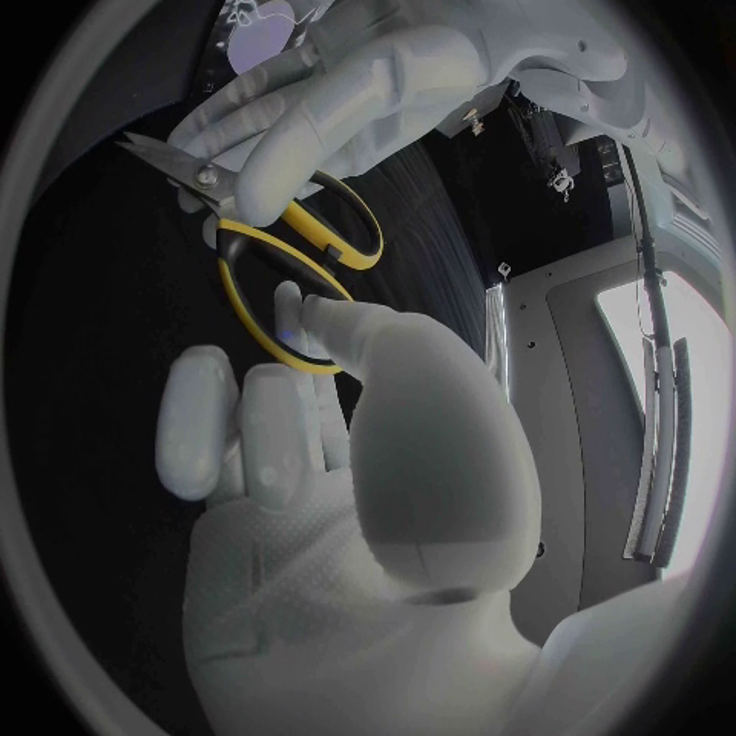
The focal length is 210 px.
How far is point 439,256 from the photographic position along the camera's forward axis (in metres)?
1.294

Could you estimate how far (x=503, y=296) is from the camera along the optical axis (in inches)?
84.41

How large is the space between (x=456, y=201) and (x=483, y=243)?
0.533 m

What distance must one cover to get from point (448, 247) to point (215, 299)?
1.655m

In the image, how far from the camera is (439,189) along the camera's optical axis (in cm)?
166.7

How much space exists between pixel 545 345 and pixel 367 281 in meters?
1.805

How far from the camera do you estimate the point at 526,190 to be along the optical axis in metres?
1.463

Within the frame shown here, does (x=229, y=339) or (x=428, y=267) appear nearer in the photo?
(x=229, y=339)

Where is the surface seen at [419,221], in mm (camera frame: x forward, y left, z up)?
(1148, -358, 731)

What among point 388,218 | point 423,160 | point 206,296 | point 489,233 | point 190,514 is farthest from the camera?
point 489,233

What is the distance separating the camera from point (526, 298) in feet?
6.103

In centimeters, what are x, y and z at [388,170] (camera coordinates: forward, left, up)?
(97.5, -15.1, 89.7)

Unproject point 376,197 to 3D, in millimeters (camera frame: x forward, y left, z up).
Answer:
(838, -66, 633)

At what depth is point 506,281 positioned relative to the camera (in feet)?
7.254

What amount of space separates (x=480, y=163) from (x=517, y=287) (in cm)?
124.0

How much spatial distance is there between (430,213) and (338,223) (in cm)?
103.1

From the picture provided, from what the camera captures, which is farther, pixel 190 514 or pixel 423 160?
pixel 423 160

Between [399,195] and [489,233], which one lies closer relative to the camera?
[399,195]

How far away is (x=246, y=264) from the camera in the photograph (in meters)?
0.411

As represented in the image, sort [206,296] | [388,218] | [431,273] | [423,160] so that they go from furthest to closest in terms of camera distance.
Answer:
1. [423,160]
2. [431,273]
3. [388,218]
4. [206,296]

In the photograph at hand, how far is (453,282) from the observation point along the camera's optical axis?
1.416 m

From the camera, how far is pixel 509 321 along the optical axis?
1894 millimetres

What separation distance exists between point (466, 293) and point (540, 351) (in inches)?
32.24
